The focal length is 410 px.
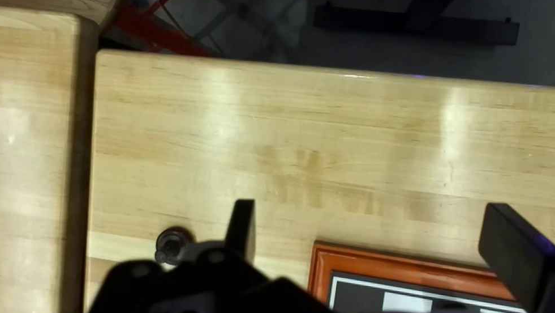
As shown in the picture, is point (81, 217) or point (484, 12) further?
point (484, 12)

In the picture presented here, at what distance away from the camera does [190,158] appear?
398 millimetres

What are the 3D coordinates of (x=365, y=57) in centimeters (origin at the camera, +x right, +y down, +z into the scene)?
(26.0, -29.1, 122.7)

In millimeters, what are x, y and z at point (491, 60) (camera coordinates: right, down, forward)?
(609, -272, 1165)

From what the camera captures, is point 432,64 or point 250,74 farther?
point 432,64

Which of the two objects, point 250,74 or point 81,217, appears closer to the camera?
point 250,74

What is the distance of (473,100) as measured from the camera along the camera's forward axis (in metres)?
0.350

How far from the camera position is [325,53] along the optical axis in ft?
4.092

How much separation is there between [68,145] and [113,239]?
0.336 feet

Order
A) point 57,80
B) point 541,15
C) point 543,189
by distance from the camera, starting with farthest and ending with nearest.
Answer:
point 541,15 > point 57,80 > point 543,189

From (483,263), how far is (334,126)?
179 mm

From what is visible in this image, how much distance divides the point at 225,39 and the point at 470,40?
2.349ft

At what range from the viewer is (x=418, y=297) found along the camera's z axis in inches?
13.78

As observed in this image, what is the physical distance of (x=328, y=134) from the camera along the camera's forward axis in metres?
0.373

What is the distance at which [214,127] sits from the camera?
392 mm

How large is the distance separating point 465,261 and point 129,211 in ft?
1.046

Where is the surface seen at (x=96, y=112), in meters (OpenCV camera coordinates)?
(-0.175, -0.042, 0.412)

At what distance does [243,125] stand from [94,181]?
16.1cm

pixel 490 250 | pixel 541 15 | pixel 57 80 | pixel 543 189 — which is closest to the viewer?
pixel 490 250

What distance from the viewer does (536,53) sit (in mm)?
1142

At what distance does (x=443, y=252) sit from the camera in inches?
14.24

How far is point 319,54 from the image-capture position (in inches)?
49.21

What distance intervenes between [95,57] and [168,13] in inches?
35.47
